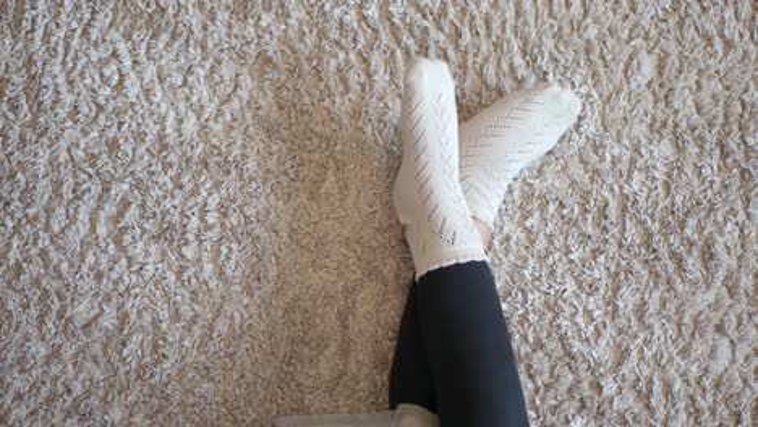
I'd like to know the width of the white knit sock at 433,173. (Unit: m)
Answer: Roughly 0.08 metres.
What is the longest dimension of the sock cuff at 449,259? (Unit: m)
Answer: Roughly 0.08 metres.
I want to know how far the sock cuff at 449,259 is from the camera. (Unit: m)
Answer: Roughly 1.17 metres.
